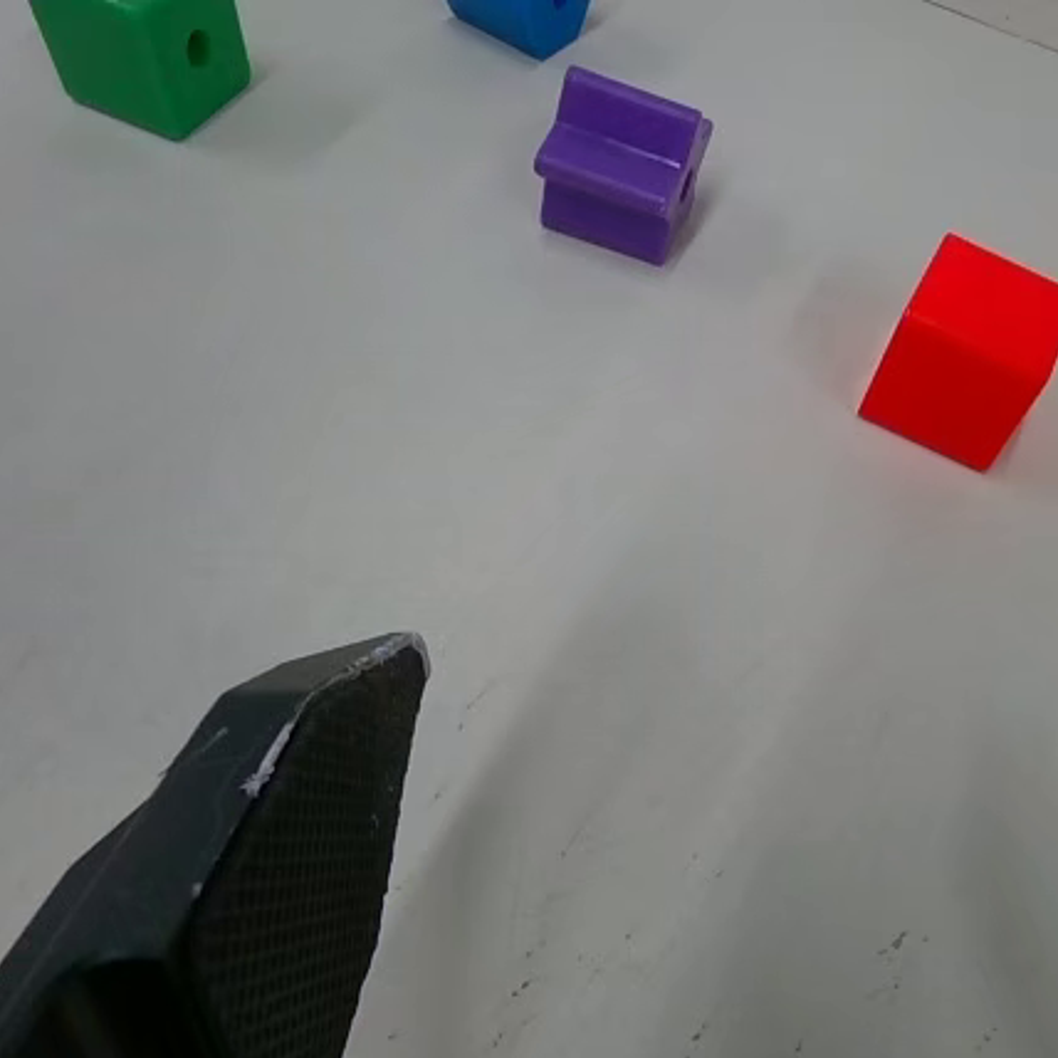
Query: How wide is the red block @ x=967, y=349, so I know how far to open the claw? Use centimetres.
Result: ~2.9 cm.
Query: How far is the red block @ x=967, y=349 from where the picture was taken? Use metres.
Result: ~0.183 m.
